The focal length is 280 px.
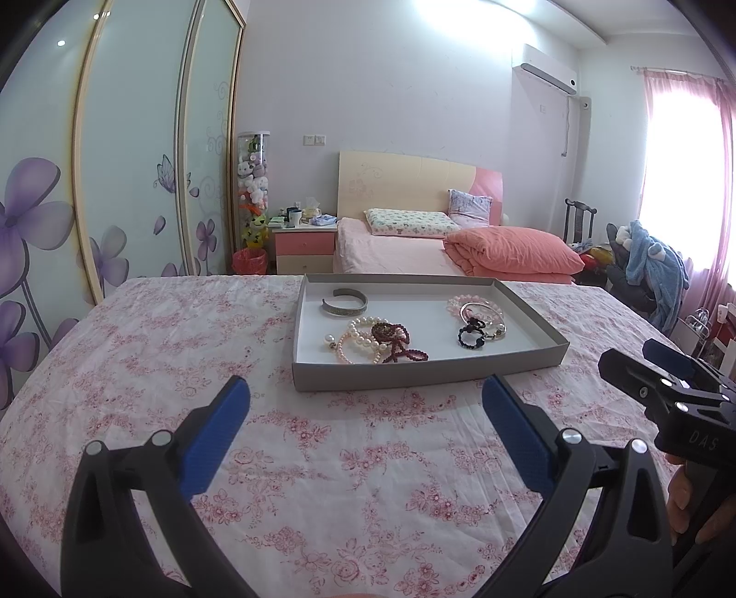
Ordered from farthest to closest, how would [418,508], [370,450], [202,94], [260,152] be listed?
[260,152]
[202,94]
[370,450]
[418,508]

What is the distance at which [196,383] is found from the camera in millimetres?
241

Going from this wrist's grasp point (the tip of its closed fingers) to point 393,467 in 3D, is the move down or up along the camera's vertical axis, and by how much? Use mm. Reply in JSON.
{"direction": "down", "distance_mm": 93}

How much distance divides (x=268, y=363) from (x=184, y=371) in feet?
0.319

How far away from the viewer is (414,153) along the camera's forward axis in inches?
83.42

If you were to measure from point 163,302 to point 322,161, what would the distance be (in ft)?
6.600

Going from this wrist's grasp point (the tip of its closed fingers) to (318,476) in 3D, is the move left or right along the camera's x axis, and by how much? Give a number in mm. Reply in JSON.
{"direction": "left", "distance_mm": 35}

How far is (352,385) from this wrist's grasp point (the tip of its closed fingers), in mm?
133

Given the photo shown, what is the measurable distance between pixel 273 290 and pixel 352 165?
75.19 inches

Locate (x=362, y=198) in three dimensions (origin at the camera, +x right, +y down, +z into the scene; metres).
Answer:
(-0.038, -0.806, 2.157)

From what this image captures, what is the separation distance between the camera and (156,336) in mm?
296

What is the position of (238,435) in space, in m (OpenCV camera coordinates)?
(-0.106, 0.112, 0.197)

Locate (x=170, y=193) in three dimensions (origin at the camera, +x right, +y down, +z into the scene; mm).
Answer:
(-998, -539, 1106)

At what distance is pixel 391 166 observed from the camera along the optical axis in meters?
2.084

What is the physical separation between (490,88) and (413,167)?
1180mm

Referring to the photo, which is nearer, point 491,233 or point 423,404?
point 423,404

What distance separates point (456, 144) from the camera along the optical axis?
2.115 metres

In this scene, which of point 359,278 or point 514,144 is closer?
point 359,278

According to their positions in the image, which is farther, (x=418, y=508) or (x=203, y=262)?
(x=203, y=262)

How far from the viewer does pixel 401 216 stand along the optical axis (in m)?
1.999

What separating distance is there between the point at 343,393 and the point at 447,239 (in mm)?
1570

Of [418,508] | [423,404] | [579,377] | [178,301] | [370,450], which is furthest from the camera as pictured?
[178,301]

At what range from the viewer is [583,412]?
22.5cm

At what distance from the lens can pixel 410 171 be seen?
211.7 cm

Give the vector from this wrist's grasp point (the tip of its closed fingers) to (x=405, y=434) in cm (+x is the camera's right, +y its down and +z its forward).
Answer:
(3.2, 7.8, 8.7)

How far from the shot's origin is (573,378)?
0.279m

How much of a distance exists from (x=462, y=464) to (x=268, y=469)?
0.493 ft
